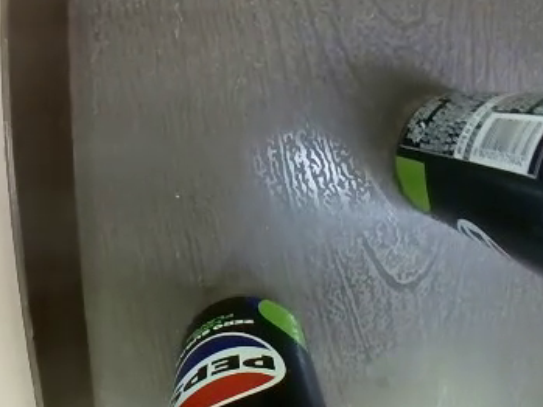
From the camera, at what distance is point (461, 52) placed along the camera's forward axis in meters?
0.221

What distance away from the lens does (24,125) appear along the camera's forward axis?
18.8 centimetres

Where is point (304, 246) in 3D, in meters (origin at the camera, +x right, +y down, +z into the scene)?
(0.013, 0.017, 0.228)

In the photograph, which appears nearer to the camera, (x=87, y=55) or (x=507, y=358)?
(x=87, y=55)

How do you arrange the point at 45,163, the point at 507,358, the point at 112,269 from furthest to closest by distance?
the point at 507,358, the point at 112,269, the point at 45,163

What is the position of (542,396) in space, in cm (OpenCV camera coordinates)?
(14.3, 9.6, 25.9)

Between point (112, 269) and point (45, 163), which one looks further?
point (112, 269)

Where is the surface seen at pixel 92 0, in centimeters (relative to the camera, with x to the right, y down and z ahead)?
(-6.7, -8.0, 20.1)

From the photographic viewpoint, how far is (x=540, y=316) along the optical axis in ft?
0.817

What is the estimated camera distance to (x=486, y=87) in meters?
0.224

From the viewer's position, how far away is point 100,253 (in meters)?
0.219

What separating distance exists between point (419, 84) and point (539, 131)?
10.1 cm

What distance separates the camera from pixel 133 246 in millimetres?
220

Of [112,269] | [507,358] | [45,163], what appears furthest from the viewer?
[507,358]

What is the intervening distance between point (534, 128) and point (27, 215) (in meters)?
0.168

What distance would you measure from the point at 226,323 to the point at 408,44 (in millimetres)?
130

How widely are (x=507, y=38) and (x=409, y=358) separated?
148 millimetres

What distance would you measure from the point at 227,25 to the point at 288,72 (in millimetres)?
29

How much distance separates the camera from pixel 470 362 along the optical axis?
0.248 meters

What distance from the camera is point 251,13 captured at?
8.21 inches

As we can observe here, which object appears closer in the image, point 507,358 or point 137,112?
point 137,112

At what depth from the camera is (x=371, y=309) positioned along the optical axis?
0.237 metres

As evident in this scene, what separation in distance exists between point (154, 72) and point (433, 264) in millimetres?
139
